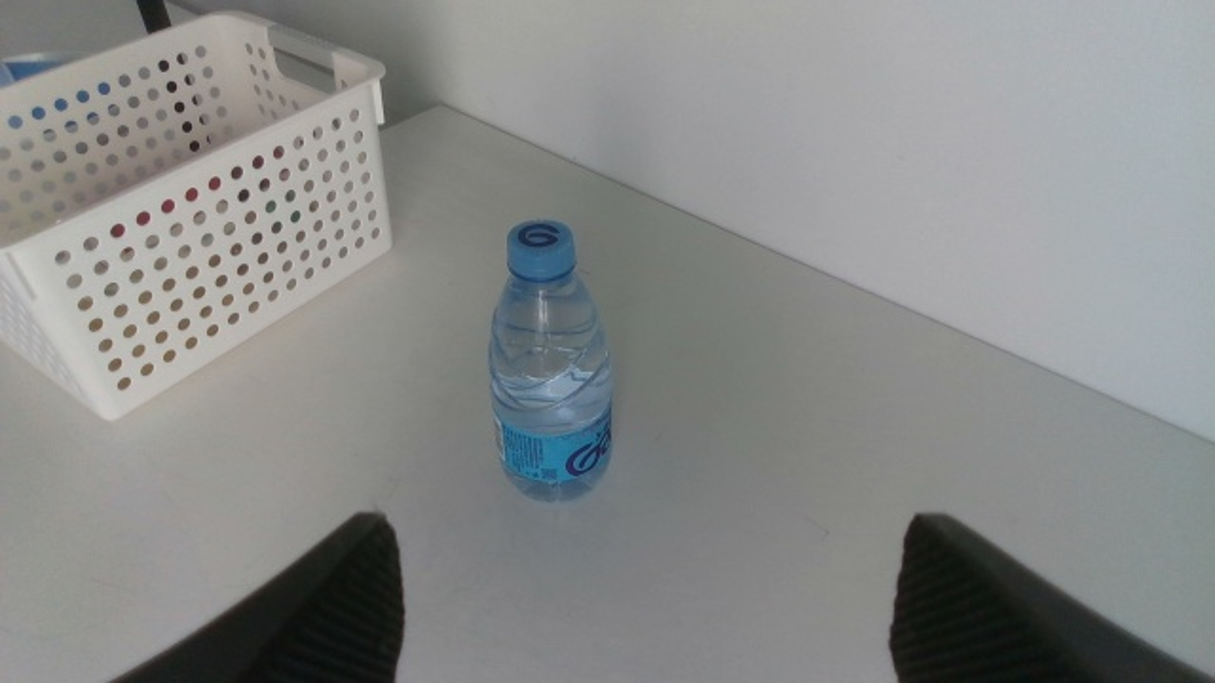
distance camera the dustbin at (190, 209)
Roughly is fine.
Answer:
Approximately 51 cm.
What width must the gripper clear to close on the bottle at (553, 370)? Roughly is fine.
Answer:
Approximately 6 cm.
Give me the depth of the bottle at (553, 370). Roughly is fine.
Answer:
Approximately 43 cm.
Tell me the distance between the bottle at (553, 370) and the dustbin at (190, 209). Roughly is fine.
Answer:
Approximately 25 cm.
